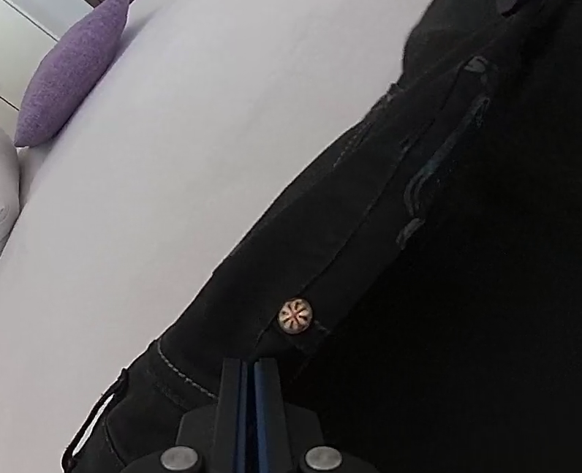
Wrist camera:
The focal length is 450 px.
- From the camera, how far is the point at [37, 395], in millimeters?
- Approximately 406 mm.
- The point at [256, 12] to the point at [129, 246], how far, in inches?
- That's roughly 13.0 in.
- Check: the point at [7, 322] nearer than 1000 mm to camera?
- yes
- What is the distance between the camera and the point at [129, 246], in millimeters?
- That's 429 mm.
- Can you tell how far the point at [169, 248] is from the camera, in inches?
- Somewhere near 15.1 in.
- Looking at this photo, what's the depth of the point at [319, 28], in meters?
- 0.404 m or so.
